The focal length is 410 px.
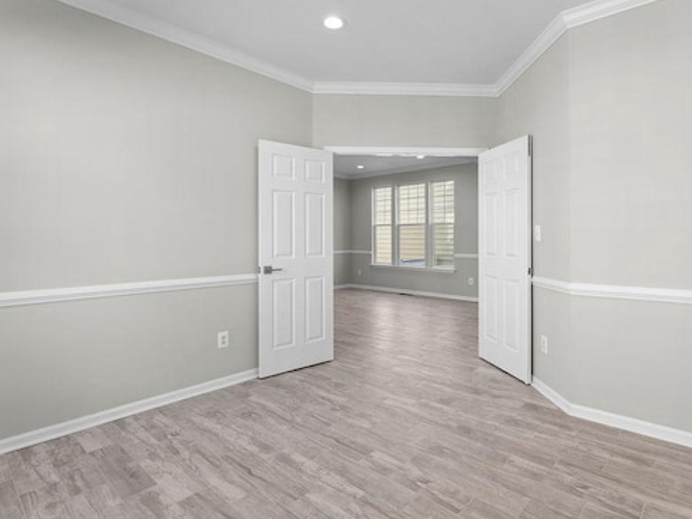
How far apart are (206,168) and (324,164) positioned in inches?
45.0

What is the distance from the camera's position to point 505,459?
2318mm

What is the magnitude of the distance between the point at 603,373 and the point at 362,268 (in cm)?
756

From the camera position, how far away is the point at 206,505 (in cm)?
203

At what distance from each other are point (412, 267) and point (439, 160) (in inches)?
93.3

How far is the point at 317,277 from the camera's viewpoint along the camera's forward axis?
4117 millimetres

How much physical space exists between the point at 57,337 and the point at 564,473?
3117 millimetres

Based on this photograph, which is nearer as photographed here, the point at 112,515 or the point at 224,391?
the point at 112,515

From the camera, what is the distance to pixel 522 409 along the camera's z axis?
117 inches

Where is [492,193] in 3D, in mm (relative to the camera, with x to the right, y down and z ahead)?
(1434, -639, 3920)

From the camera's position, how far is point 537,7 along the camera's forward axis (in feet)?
8.91

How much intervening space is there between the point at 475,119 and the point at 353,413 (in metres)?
3.07

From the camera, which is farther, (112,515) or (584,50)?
(584,50)

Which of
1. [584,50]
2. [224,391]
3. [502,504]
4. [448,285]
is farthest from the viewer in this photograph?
[448,285]

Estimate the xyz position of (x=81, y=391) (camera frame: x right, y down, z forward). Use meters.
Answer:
(-1.72, 0.86, 2.86)

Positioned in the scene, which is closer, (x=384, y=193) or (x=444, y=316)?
(x=444, y=316)

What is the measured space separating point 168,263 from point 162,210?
0.40m

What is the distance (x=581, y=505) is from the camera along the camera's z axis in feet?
6.22

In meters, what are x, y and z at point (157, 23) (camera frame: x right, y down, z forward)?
(-1.37, -1.73, 3.10)

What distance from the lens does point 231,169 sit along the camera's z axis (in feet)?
11.8

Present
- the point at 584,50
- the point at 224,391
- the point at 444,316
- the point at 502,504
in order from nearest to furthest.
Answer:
the point at 502,504, the point at 584,50, the point at 224,391, the point at 444,316

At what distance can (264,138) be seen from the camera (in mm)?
3816

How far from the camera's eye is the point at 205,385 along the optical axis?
11.4 feet
